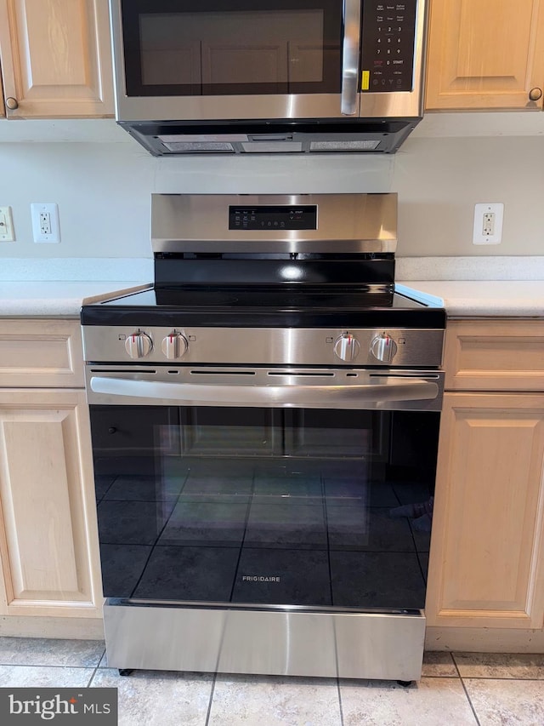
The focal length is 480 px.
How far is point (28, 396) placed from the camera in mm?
1099

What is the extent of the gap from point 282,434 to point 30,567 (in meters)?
0.73

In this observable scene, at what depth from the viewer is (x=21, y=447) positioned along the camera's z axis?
1.12 meters

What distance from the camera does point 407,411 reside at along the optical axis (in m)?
1.02

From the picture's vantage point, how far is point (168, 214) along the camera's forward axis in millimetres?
1431

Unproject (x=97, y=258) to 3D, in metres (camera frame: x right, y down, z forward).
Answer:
(-0.57, -0.34, 1.56)

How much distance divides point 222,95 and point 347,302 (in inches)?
22.2

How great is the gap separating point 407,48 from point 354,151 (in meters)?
0.37

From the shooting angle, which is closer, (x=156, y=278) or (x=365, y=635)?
(x=365, y=635)

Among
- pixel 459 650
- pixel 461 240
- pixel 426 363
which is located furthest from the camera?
pixel 461 240

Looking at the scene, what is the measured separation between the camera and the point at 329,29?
107cm

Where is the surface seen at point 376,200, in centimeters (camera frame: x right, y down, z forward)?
(30, -47, 139)

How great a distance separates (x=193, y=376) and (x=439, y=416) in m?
0.54

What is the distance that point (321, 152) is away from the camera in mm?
1449

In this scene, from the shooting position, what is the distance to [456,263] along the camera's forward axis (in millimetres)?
1500

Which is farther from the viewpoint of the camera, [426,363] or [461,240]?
[461,240]

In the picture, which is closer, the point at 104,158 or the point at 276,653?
the point at 276,653

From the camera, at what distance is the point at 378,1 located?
1050 millimetres

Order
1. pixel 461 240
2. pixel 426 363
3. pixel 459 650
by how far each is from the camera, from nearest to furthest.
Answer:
pixel 426 363 < pixel 459 650 < pixel 461 240

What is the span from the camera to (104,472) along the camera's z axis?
1093 mm

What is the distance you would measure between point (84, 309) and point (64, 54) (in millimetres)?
674

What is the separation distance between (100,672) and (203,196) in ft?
4.28

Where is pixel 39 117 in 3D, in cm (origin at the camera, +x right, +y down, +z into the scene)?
(-59, -62, 122)
